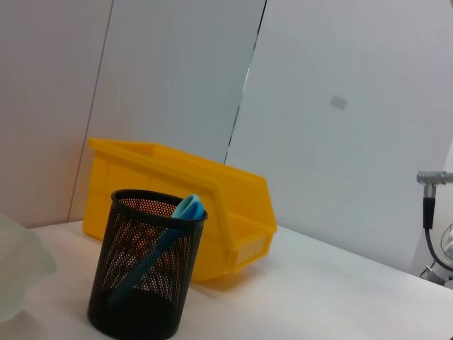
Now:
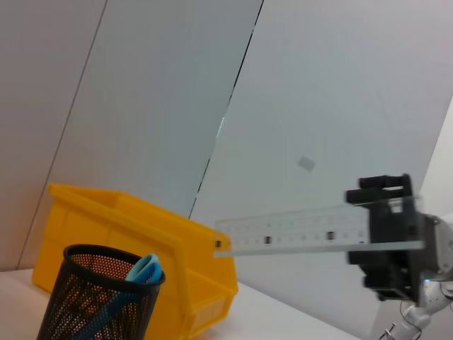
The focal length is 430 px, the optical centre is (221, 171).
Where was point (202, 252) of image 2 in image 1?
[239, 195]
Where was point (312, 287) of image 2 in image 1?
[350, 225]
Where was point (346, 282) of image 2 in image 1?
[384, 217]
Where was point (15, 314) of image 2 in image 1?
[72, 260]
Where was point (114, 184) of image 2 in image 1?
[148, 137]
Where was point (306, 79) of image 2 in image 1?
[333, 13]
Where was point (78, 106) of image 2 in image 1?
[107, 61]
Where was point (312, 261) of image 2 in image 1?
[349, 199]
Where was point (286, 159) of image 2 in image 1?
[317, 100]
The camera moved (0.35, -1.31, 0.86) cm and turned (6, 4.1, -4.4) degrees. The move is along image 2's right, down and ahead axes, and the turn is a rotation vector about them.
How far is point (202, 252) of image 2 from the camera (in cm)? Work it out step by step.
Match in image 1: (239, 195)
Lens distortion: small
Corrected for the turn = (239, 195) rotated by (-6, -4.1, 4.4) degrees = (205, 241)
Shift in y = 241 − 252 = -11 px
Pixels from centre = 241 − 171 = 70 px
Depth = (focal length × move down − pixels from centre × move ahead) / shift = (430 × (-1.31) − 70 × 0.86) / (-11) = (-563.3 − 60.2) / (-11) = -623.5 / (-11) = 56.7 cm
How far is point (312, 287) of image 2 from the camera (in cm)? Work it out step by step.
Match in image 1: (350, 225)
Lens distortion: small
Corrected for the turn = (350, 225) rotated by (-6, -4.1, 4.4) degrees = (313, 279)
Shift in y = 279 − 287 = -8 px, too small to triangulate
Estimated depth ≈ 81.3 cm
